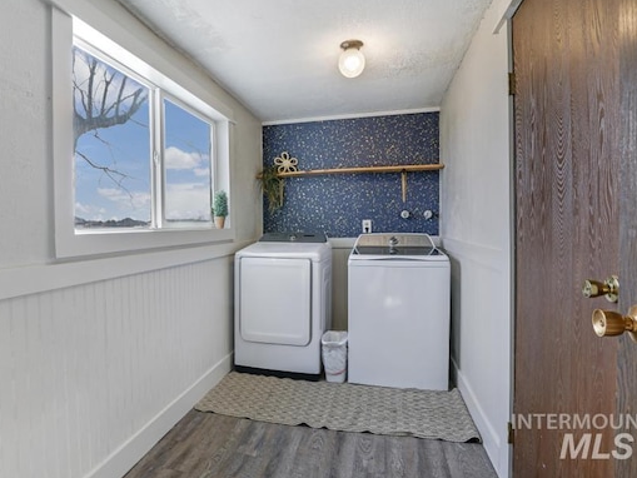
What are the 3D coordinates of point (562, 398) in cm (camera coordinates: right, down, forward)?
(73, 48, 111)

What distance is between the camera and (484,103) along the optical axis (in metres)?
1.80

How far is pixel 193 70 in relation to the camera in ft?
7.06

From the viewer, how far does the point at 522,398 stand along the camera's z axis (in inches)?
55.4

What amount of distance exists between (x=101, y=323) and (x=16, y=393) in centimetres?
40

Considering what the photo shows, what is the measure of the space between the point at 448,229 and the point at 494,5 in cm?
161

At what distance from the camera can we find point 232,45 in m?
1.94

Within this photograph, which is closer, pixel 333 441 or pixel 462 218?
pixel 333 441

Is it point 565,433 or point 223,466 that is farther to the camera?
point 223,466

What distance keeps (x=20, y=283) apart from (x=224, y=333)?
1668 mm

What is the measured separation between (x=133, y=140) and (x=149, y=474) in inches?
65.8

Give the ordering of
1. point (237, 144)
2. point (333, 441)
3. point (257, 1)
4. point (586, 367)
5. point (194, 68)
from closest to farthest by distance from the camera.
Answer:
point (586, 367)
point (257, 1)
point (333, 441)
point (194, 68)
point (237, 144)

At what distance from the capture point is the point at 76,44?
1.43 metres

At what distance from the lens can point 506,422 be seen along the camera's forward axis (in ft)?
5.05

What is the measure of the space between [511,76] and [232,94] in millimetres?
1972

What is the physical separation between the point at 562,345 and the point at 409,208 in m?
2.28

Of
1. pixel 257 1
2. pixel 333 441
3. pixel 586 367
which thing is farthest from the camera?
pixel 333 441

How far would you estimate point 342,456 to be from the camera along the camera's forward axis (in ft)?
5.63

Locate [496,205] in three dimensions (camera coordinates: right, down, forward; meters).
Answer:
(0.81, -0.15, 1.65)

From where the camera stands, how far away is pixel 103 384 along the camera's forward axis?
141 centimetres

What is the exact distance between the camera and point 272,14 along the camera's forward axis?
5.44 feet

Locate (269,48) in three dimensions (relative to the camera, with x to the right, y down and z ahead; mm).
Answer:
(-293, -1121, 1990)

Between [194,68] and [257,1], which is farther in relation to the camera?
[194,68]
